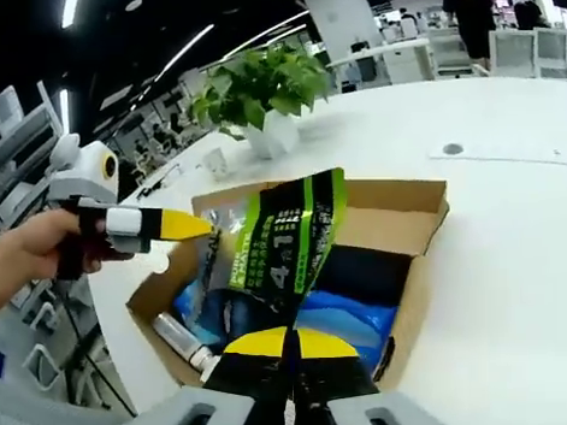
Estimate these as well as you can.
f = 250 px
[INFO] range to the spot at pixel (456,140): 39.0 cm
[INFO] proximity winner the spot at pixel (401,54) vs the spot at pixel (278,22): the spot at pixel (401,54)
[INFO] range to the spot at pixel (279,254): 14.5 cm
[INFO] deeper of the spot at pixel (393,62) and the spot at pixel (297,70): the spot at pixel (393,62)
